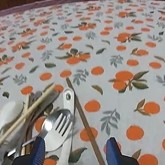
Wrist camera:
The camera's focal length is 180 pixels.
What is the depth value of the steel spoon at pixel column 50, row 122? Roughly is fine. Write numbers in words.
Eight inches
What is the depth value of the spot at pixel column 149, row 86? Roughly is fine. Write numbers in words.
Ten inches
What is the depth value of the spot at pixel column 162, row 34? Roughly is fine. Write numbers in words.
Fourteen inches
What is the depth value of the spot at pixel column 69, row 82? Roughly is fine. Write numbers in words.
Eleven inches
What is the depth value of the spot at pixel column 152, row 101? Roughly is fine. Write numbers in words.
Nine inches
